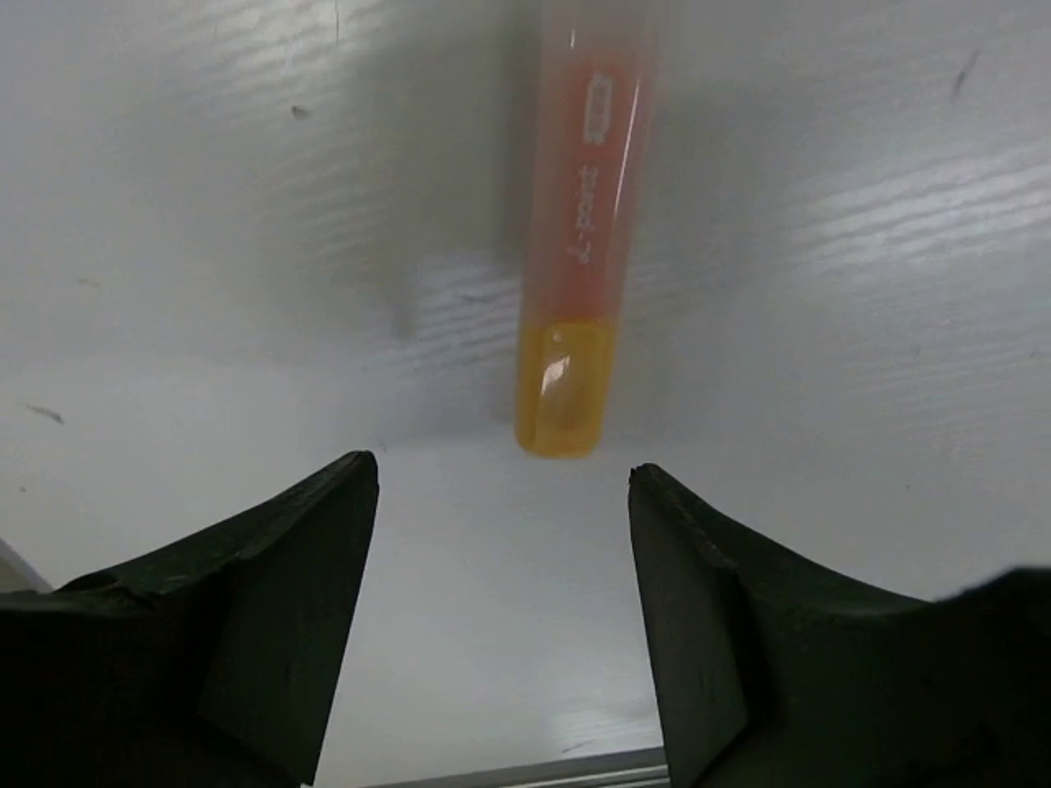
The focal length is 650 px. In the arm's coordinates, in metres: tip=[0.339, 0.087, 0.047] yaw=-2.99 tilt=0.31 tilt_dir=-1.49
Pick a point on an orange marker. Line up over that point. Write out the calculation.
Orange marker: pixel (600, 41)
Spot straight below the gripper: (501, 388)
Offset right in the image ≈ 0.021 m
Offset up in the image ≈ 0.085 m
Image right, in the arm's axes = (cos(yaw), sin(yaw)) = (cos(-2.99), sin(-2.99)) = (-0.989, -0.151)
Image up, in the arm's axes = (-sin(yaw), cos(yaw)) = (0.151, -0.989)
Move = offset right × image right + offset up × image up = 0.021 × (-0.989, -0.151) + 0.085 × (0.151, -0.989) = (-0.008, -0.087) m
Target = tip + move = (0.339, 0.087) + (-0.008, -0.087) = (0.331, 0.000) m
Distance to move = √((-0.008)² + (-0.087)²) = 0.087 m
Lined up to begin with (within 0.02 m)? 0.087 ≥ 0.02, so no
